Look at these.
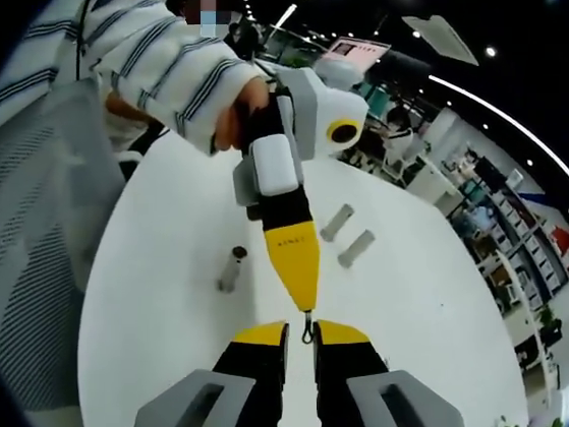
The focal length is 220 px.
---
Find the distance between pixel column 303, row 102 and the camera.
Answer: 0.133 meters
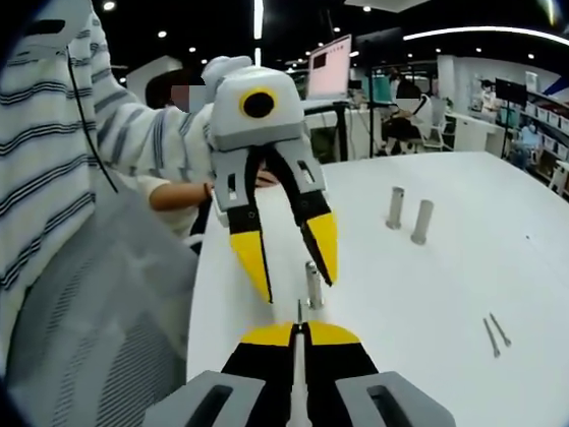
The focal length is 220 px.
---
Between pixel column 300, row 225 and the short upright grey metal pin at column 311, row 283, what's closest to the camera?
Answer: pixel column 300, row 225
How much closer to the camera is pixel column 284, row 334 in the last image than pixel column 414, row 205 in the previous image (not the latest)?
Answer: 0.619 meters
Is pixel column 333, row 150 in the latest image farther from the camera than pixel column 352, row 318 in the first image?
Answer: yes
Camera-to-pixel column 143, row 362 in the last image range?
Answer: 0.154 meters
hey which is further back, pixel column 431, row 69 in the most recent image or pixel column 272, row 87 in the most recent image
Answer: pixel column 431, row 69 in the most recent image
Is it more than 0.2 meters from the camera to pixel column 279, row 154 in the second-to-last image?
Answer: no
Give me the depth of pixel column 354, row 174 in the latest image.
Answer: 0.517 meters
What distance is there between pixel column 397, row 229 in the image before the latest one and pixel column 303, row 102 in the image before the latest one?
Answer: 0.460 meters
